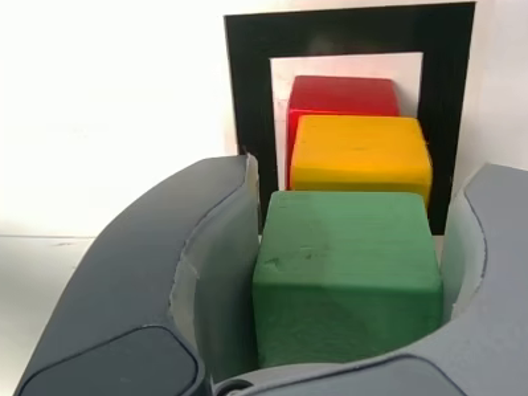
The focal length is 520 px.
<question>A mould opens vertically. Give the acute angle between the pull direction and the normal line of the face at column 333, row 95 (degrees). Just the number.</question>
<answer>90</answer>
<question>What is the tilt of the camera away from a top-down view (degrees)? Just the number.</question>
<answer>31</answer>
